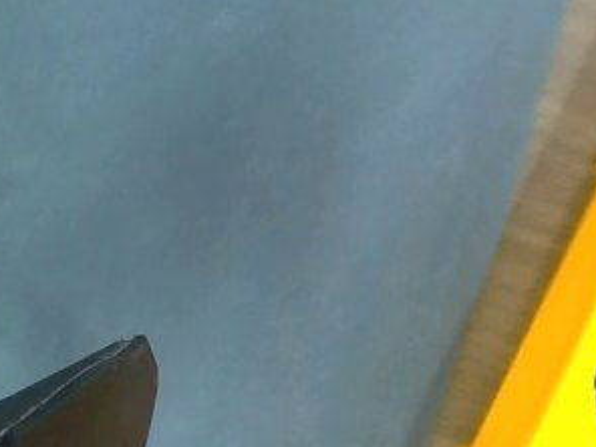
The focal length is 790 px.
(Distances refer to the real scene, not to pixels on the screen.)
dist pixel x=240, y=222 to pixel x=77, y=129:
0.061 m
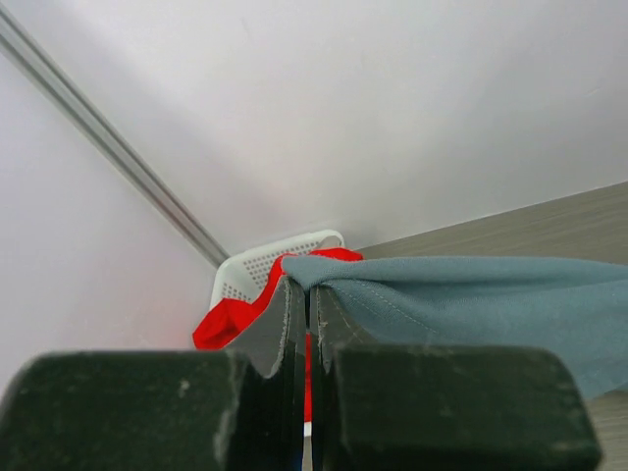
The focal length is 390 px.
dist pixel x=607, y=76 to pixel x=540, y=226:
0.260 m
